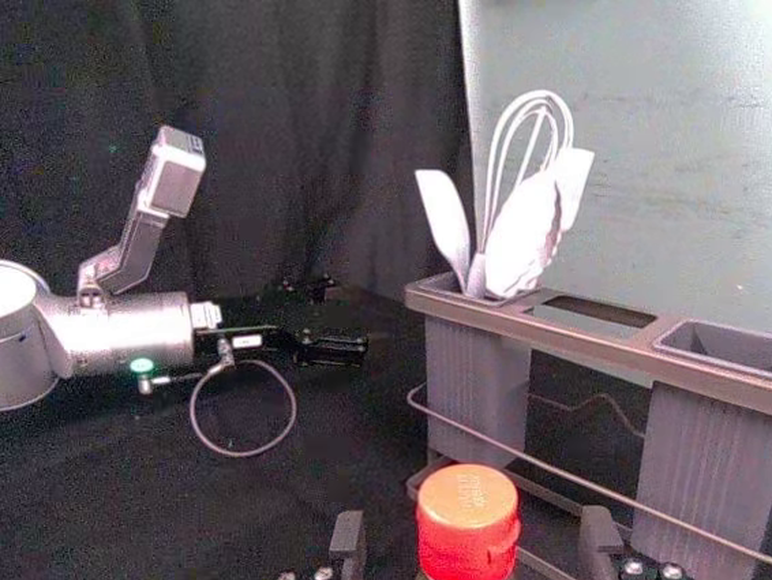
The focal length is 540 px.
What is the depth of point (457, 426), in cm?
34.6
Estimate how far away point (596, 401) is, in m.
0.527
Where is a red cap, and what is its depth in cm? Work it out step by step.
Location: (468, 501)
Edge pixels: (419, 528), (518, 528)
Span in pixels = 518 - 419 = 99 px
Real span: about 2.9 cm
Depth = focal length * real span / span in pixels = 540 * 2.9 / 99 = 15.8 cm
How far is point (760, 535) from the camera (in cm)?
24.6
